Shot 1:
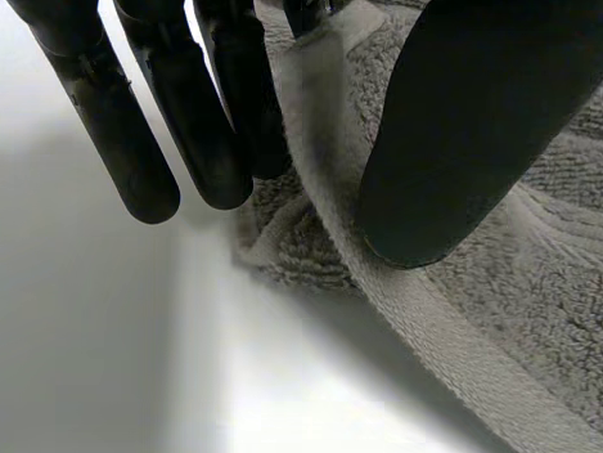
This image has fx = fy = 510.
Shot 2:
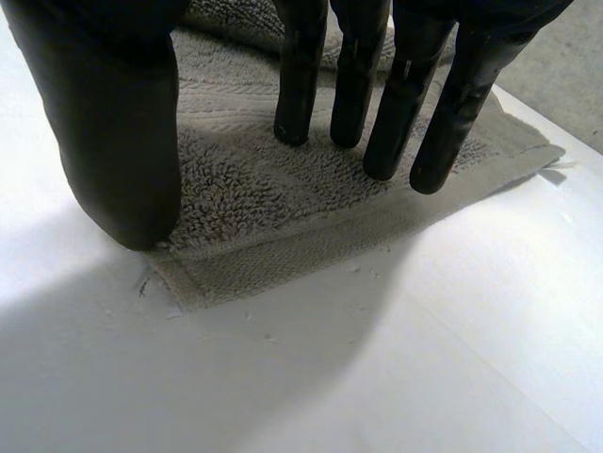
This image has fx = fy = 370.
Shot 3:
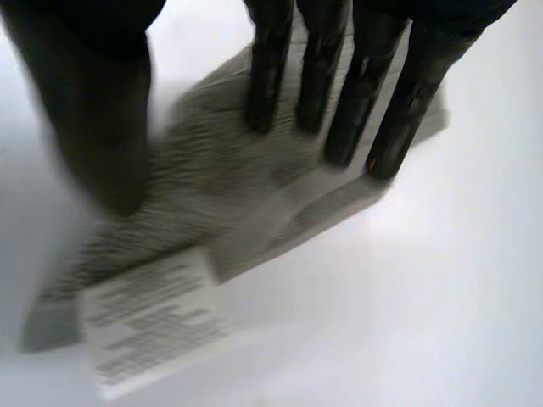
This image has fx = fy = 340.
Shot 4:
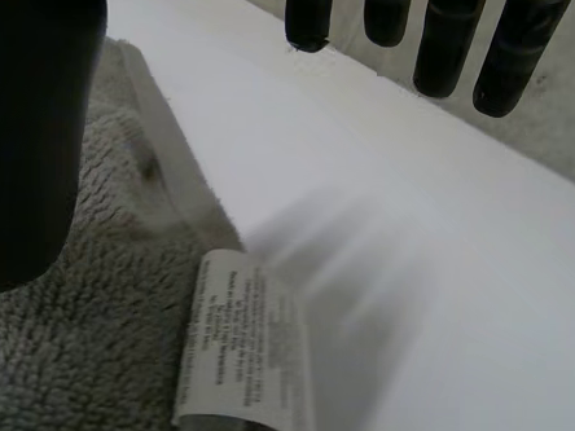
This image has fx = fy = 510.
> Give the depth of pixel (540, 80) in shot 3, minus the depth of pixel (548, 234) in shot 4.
10cm
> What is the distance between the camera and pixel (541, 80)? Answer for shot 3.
54cm
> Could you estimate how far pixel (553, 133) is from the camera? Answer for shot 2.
50cm
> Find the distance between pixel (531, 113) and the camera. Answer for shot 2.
52cm
